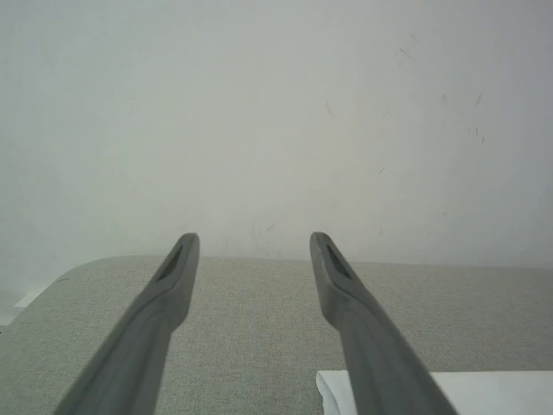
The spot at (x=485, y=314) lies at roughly 34.4 centimeters from the camera.
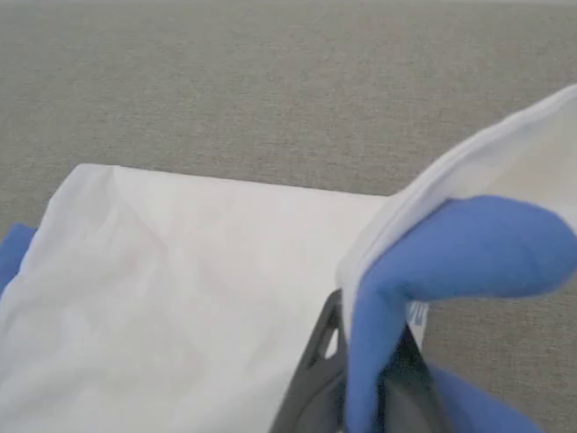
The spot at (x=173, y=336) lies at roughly 23.0 centimeters from the camera.
